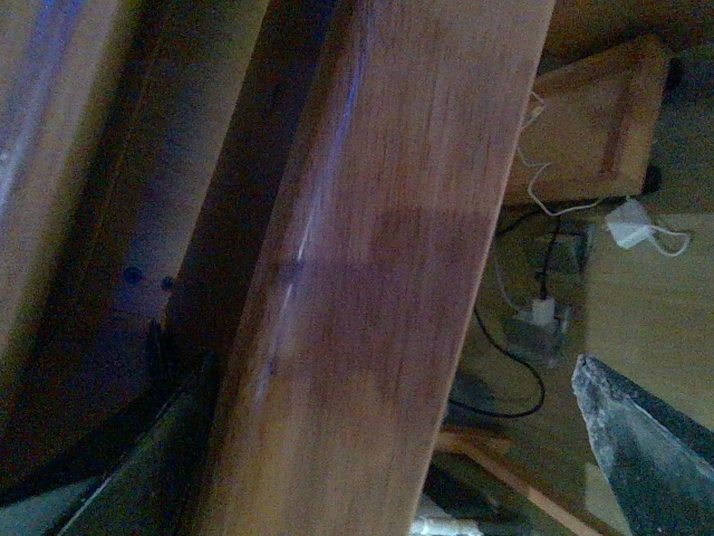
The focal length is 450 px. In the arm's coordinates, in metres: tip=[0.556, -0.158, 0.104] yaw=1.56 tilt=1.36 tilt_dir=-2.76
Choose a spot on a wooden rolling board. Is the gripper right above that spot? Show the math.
Wooden rolling board: pixel (363, 293)
Spot straight below the gripper: (395, 368)
Error right in the image ~ 0.016 m (measured in the arm's xy plane; from this camera angle, the point appears left of the landing spot)
Error up in the image ~ 0.006 m
Image right, in the arm's axes = (cos(yaw), sin(yaw)) = (cos(1.56), sin(1.56)) = (0.011, 1.000)
Image up, in the arm's axes = (-sin(yaw), cos(yaw)) = (-1.000, 0.011)
Move = error right * image right + error up * image up = 0.016 * (0.011, 1.000) + 0.006 * (-1.000, 0.011) = (-0.006, 0.016) m
Goal = tip + move = (0.556, -0.158) + (-0.006, 0.016) = (0.550, -0.142) m
Length of the move = sqrt((-0.006)**2 + 0.016**2) = 0.017 m
Lined up (within 0.02 m)? 0.017 < 0.02, so yes
